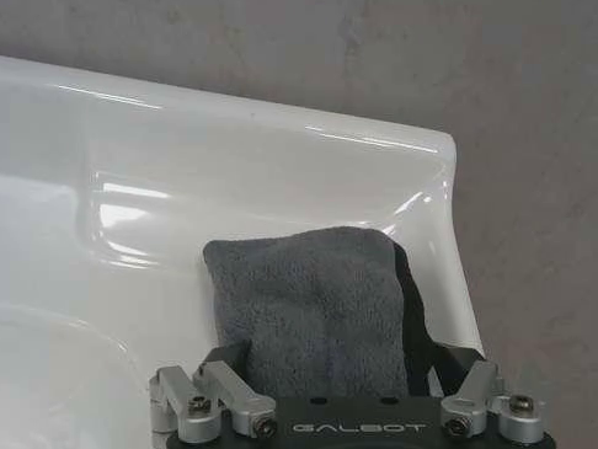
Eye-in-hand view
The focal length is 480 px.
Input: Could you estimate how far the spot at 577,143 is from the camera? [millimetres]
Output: 317 mm
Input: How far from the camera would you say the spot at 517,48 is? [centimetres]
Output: 27.6 cm
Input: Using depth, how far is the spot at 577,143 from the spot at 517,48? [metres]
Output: 0.089 m
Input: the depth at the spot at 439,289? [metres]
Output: 0.247 m
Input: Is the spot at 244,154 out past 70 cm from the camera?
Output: nope
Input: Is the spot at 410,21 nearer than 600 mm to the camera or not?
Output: yep
